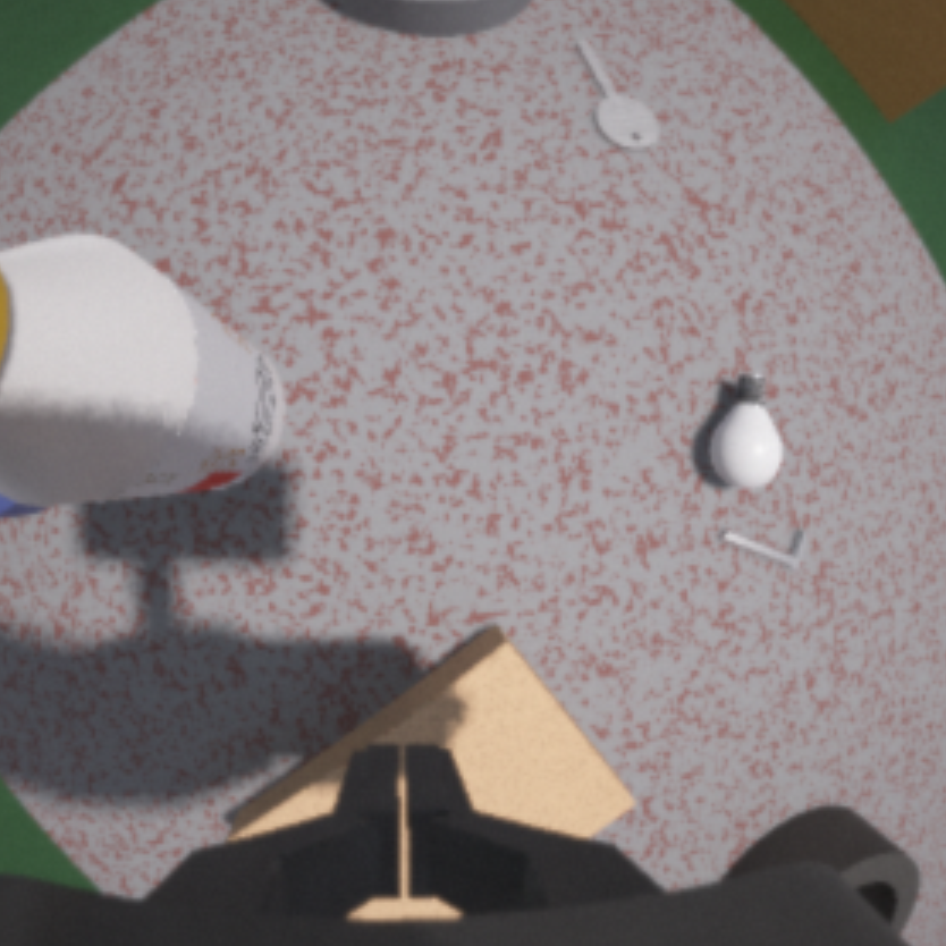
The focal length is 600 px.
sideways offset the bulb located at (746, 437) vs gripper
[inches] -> 4.6 inches to the right.
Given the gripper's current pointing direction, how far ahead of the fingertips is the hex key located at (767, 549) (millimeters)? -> About 96 millimeters.
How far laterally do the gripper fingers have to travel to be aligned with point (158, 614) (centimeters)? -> Roughly 9.2 centimeters to the left for point (158, 614).
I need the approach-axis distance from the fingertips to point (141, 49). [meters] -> Approximately 0.107 meters.
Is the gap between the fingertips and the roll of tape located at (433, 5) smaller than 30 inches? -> yes
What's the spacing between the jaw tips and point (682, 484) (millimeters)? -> It's 155 millimeters.
